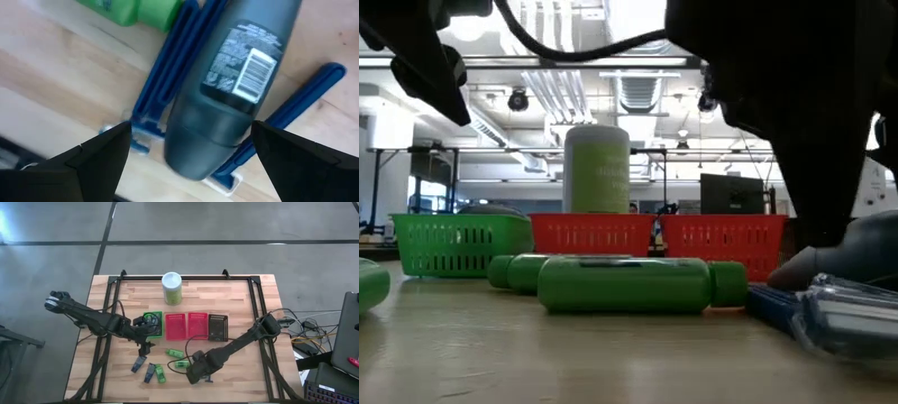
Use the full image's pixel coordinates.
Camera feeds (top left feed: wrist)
What tool-frame translation puts the tip on the grey deodorant bottle at (x=235, y=73), in meters? Number only. Use signs: + is left and up and forward.
[-0.016, +0.038, -0.012]
